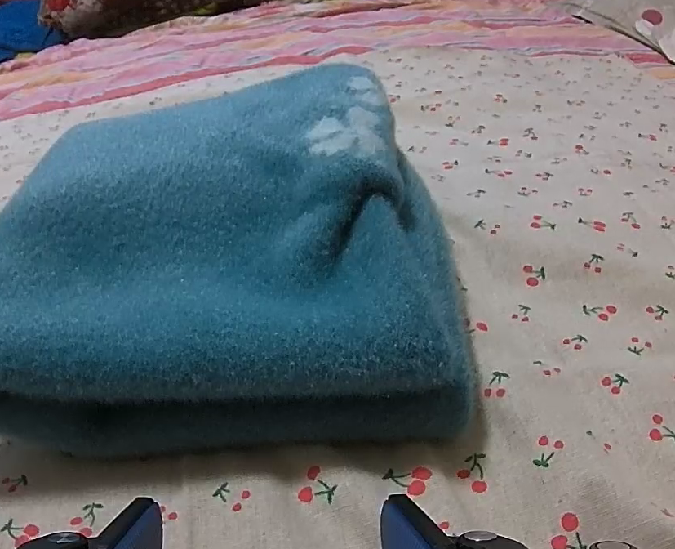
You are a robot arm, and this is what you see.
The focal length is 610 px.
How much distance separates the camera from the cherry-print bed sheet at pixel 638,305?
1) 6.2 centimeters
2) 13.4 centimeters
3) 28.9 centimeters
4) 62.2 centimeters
3) 28.9 centimeters
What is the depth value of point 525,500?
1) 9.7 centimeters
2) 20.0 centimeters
2) 20.0 centimeters
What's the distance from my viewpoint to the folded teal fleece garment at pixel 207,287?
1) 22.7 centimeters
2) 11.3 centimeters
1) 22.7 centimeters
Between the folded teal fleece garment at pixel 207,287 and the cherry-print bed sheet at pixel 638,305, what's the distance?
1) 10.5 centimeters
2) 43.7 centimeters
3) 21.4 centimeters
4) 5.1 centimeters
3) 21.4 centimeters
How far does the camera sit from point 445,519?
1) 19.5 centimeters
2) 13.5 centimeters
1) 19.5 centimeters
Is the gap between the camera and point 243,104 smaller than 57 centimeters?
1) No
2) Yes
2) Yes
